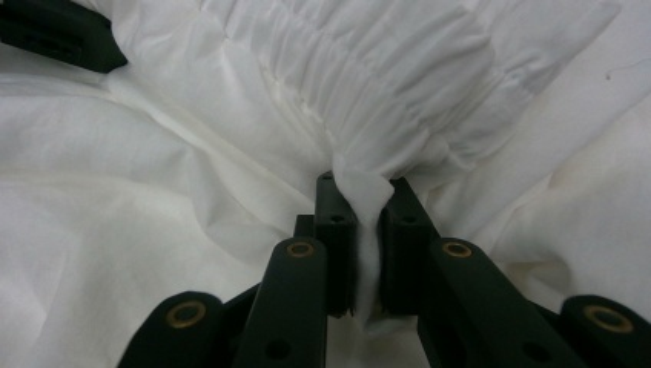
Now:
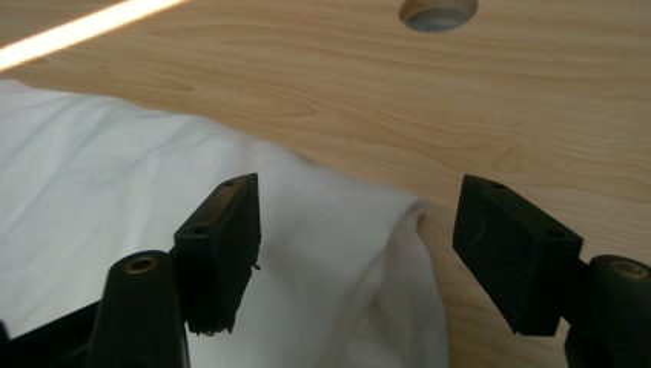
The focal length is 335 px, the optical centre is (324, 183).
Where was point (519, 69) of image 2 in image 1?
out of view
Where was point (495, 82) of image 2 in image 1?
out of view
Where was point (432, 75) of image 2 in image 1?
out of view
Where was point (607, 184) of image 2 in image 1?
out of view
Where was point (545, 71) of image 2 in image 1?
out of view
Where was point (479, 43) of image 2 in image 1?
out of view
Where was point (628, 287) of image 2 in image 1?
on the gripper
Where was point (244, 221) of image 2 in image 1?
on the gripper
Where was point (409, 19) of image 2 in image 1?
out of view
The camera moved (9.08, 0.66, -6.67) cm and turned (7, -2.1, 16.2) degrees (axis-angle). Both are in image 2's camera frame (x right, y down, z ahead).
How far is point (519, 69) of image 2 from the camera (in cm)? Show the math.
Same point in image 1: out of view, so can't triangulate
Depth ≈ 18.0 cm
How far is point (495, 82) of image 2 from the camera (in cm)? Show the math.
Same point in image 1: out of view, so can't triangulate
Depth ≈ 17.9 cm
